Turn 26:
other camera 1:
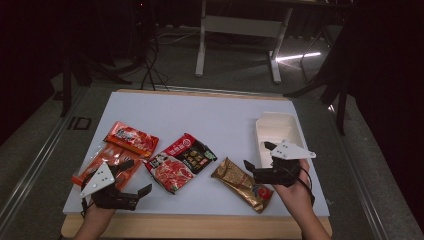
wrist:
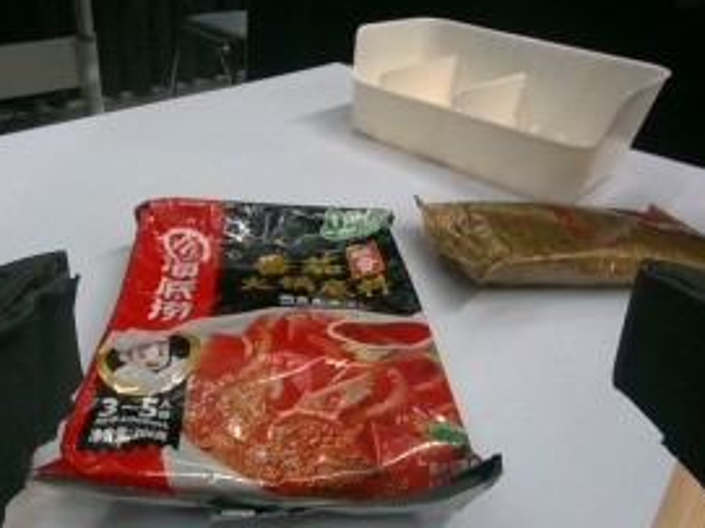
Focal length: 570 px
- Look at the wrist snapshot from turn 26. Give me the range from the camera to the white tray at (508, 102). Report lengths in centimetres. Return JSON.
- {"answer_cm": 52.3}
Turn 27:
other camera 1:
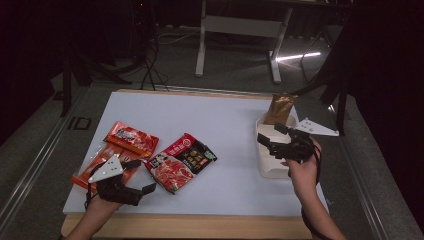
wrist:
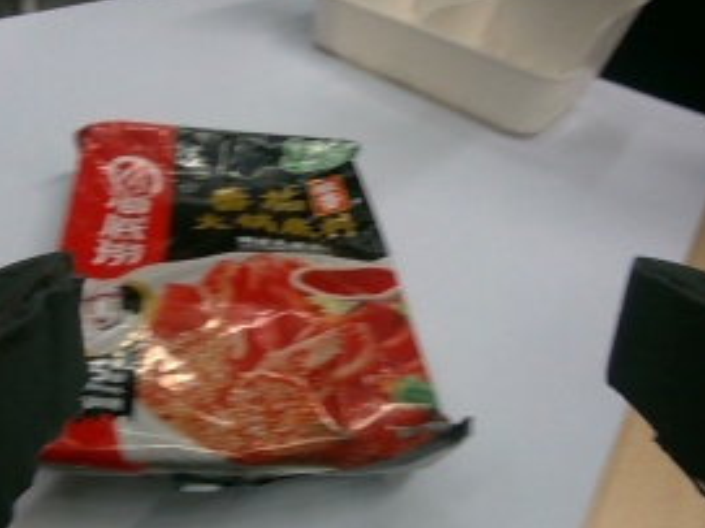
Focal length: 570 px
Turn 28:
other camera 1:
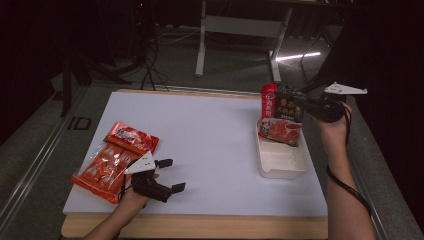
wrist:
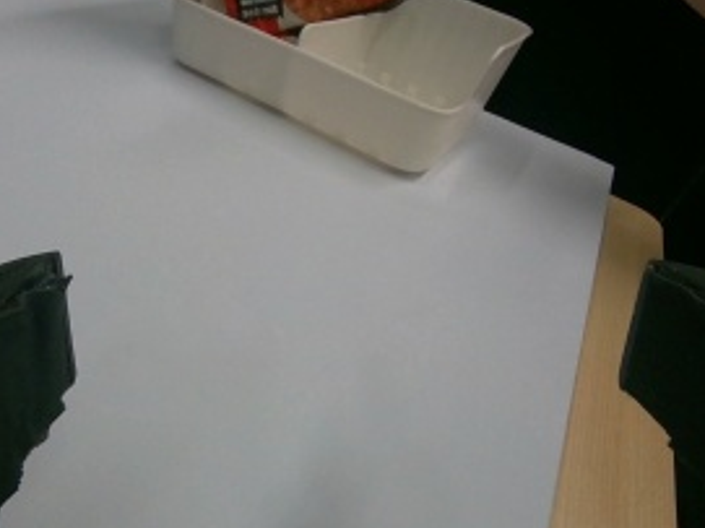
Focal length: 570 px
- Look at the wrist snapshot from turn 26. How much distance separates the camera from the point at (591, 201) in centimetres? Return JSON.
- {"answer_cm": 46.3}
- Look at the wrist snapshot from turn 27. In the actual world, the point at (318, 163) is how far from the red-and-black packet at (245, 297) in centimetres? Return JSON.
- {"answer_cm": 12.4}
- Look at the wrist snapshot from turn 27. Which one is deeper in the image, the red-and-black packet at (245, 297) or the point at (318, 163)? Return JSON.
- {"answer": "point at (318, 163)"}
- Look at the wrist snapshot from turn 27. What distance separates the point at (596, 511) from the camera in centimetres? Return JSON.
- {"answer_cm": 22.1}
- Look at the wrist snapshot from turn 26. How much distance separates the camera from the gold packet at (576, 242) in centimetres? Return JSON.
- {"answer_cm": 35.1}
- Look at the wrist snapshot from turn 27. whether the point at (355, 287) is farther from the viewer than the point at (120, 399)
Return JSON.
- {"answer": true}
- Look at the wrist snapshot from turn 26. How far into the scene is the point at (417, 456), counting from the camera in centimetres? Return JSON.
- {"answer_cm": 18.7}
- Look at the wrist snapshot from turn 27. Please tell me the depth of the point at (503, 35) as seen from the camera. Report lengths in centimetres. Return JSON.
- {"answer_cm": 51.3}
